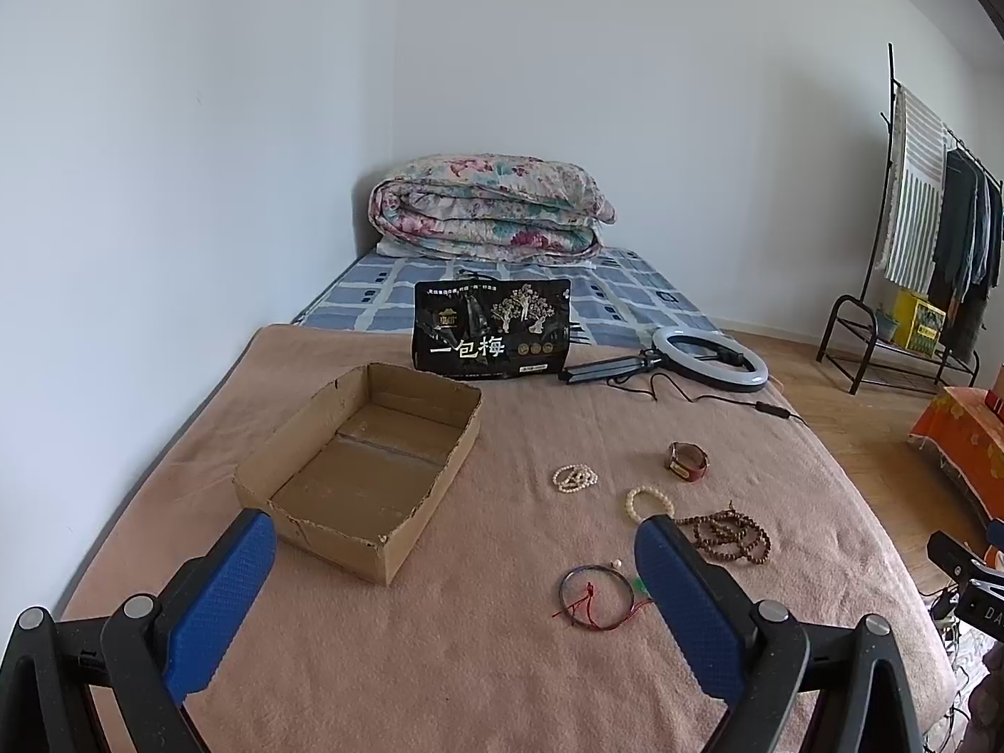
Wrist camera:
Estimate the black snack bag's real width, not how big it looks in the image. 149 mm.
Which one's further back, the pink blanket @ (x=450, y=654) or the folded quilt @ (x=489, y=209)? The folded quilt.
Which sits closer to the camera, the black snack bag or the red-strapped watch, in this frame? The red-strapped watch.
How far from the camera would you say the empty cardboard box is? 484 mm.
